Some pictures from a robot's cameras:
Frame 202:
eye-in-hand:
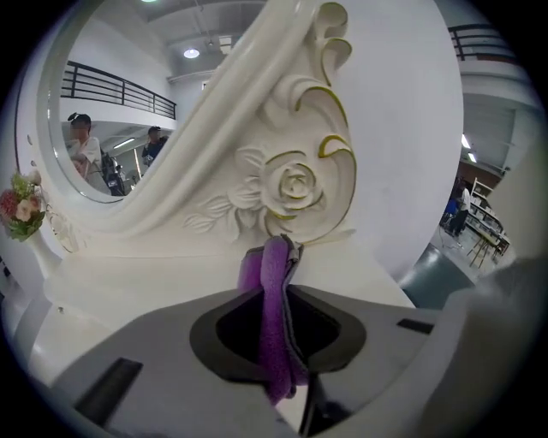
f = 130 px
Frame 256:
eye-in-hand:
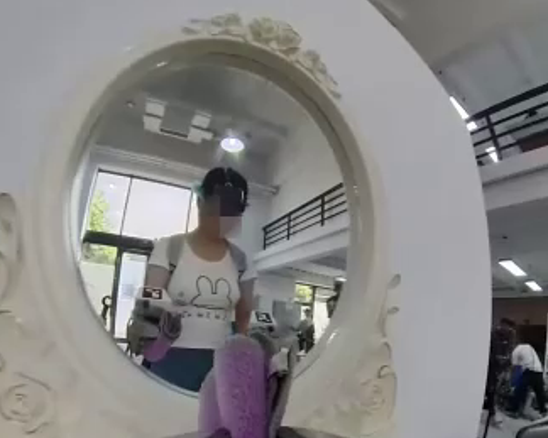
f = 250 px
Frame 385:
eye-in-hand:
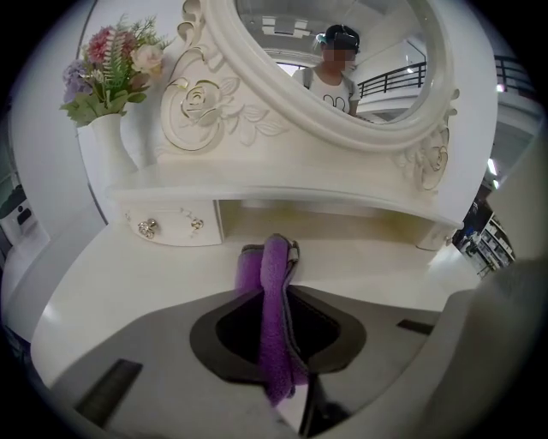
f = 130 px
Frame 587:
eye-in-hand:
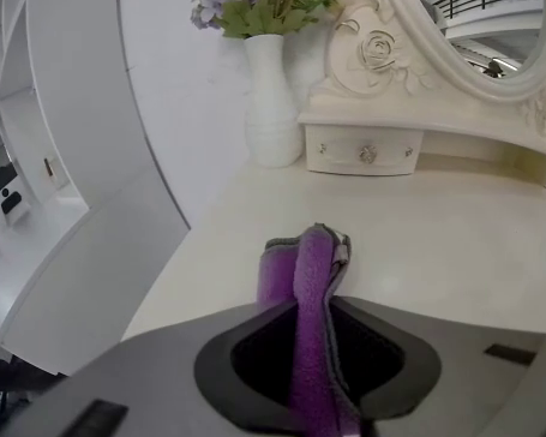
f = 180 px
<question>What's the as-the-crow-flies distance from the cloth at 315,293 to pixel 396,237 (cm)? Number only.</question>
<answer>12.2</answer>
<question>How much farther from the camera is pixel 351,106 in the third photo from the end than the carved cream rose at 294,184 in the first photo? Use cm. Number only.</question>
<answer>41.0</answer>
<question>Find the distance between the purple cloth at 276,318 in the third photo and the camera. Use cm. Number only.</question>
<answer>8.4</answer>
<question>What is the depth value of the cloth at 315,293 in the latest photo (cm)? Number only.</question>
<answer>9.9</answer>
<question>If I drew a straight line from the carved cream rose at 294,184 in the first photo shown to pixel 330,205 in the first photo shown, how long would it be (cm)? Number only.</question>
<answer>6.7</answer>
